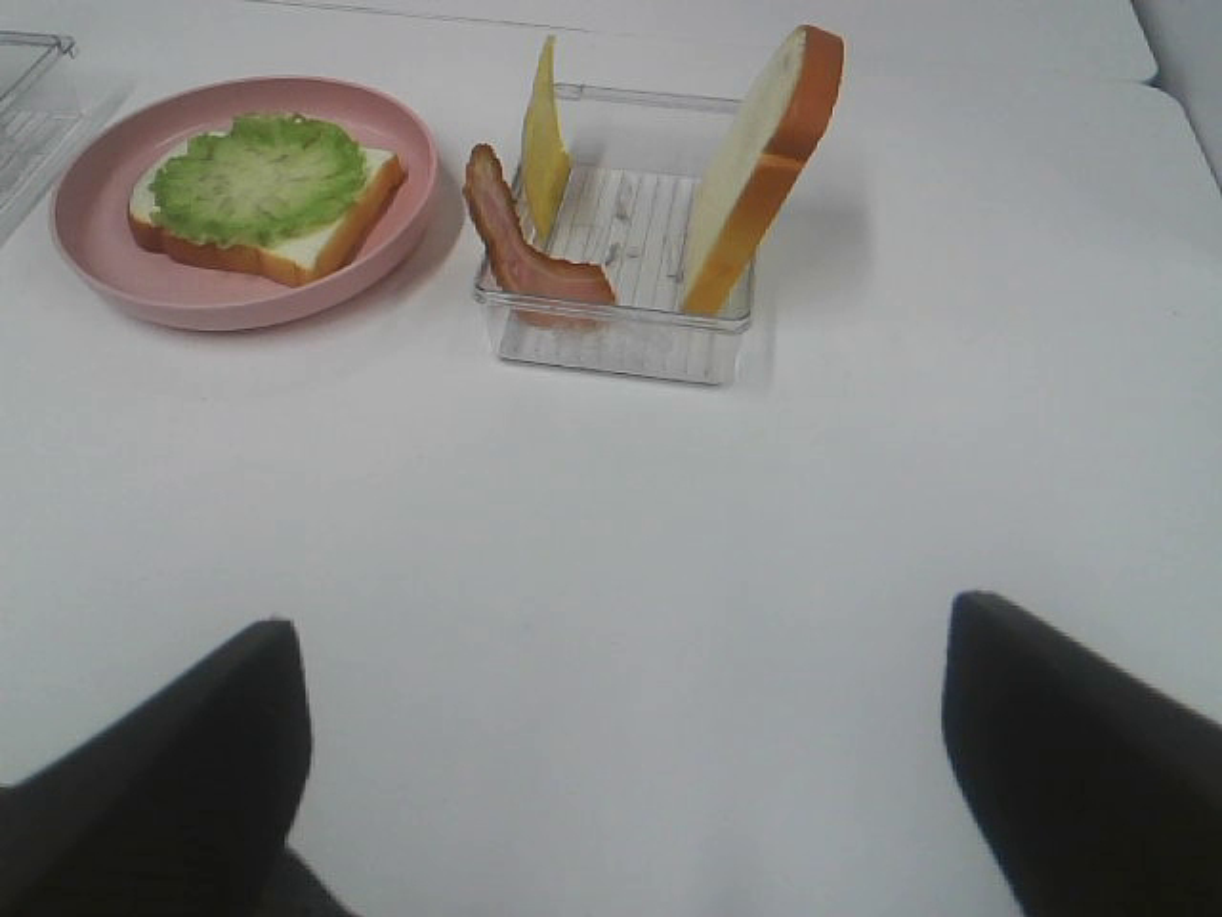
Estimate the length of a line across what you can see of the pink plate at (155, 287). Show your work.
True size: about 19.8 cm
Opposite edges: (56, 237), (435, 170)
Size in the image = sqrt((435 - 56)^2 + (237 - 170)^2) = 385 px
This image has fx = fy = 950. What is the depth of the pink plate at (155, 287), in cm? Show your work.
Distance from the camera = focal length * true size / size in the image = 950 * 19.8 / 385 = 48.9 cm
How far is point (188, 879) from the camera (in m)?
0.09
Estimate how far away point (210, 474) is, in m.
0.43
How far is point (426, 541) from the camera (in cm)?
41.3
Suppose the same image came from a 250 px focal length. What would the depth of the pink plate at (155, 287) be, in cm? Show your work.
Distance from the camera = focal length * true size / size in the image = 250 * 19.8 / 385 = 12.9 cm
